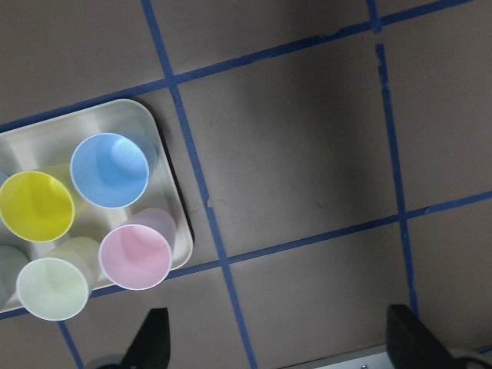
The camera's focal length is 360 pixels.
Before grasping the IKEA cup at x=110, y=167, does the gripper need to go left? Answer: Yes.
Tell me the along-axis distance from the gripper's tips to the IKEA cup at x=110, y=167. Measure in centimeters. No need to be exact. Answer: 25cm or so.
